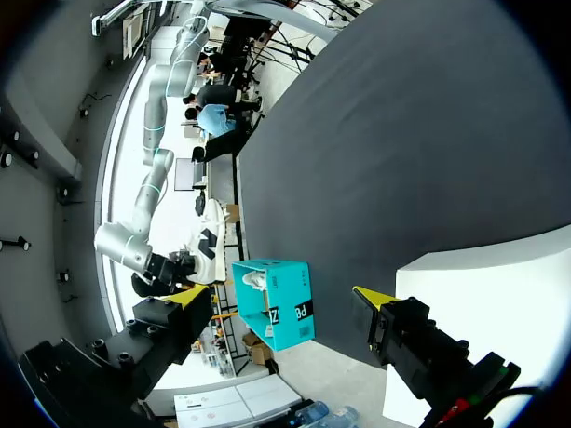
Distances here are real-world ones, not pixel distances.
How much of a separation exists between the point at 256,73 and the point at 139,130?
2.534 m

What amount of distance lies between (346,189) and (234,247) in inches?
129.49

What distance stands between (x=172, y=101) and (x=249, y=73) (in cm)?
176.2

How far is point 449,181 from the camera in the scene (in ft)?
0.837

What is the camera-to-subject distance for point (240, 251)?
3.495 meters

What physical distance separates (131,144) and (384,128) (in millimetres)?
4081

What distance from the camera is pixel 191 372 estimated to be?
235.3cm

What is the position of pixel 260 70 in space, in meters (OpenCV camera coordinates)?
(-0.438, -2.602, 2.842)

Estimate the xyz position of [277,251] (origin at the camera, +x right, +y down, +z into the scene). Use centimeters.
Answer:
(-3.5, 16.0, 82.3)

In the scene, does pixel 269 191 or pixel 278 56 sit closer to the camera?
pixel 269 191

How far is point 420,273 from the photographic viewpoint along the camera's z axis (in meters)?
0.192

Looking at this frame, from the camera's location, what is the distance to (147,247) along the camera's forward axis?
1.525 feet

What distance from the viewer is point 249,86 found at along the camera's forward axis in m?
3.193

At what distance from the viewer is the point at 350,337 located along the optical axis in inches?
17.94

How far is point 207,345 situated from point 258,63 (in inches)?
205.01

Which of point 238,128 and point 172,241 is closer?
point 238,128

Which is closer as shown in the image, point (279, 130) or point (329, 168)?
point (329, 168)

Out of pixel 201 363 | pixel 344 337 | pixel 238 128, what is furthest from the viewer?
pixel 201 363

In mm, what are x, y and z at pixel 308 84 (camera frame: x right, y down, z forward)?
(83, -452, 575)

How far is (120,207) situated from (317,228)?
11.587 ft

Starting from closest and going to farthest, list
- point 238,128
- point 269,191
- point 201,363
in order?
point 269,191
point 238,128
point 201,363

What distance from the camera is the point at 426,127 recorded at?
0.920 feet

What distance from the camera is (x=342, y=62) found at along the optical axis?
1.419ft
